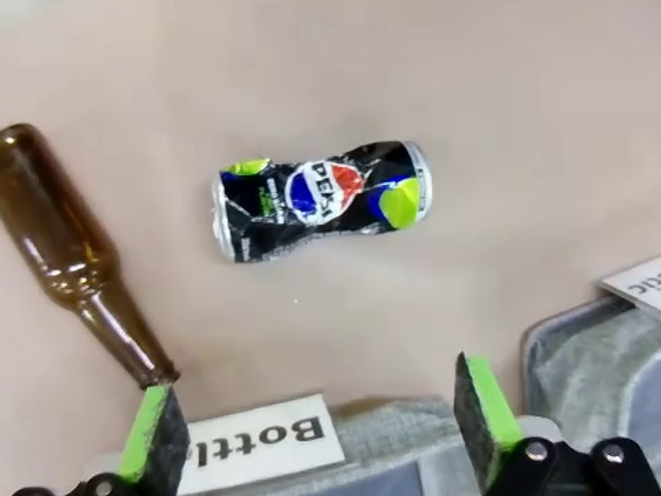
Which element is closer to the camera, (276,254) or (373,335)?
(276,254)

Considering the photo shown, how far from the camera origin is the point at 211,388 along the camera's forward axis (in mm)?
319

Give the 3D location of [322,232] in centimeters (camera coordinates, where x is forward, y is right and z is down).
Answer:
(30.4, -0.5, -1.0)

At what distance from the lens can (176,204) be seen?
0.32 m

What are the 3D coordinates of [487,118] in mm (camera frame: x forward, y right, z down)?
(370, 124, -102)

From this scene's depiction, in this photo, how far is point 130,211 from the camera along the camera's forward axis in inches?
12.52

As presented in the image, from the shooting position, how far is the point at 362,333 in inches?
13.37

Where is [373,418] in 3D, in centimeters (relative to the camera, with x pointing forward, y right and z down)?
(29.7, 2.8, 10.6)

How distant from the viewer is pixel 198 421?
0.32 metres

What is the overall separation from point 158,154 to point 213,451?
0.658ft

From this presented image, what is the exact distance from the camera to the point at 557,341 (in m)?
0.34

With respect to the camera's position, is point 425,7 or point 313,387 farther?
point 425,7

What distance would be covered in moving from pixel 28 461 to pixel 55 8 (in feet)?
1.14

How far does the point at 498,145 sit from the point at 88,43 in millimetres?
324

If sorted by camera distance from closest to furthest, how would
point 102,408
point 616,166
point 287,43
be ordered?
point 102,408 < point 287,43 < point 616,166

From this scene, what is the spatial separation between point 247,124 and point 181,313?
5.43 inches

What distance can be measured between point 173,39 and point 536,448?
0.35 meters

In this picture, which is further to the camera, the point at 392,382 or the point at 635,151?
the point at 635,151

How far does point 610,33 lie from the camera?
40.8cm

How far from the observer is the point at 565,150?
1.254 feet

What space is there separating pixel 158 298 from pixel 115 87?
15.5 cm

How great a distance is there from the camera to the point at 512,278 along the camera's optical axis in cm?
36.3

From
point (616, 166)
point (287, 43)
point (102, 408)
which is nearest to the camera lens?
point (102, 408)
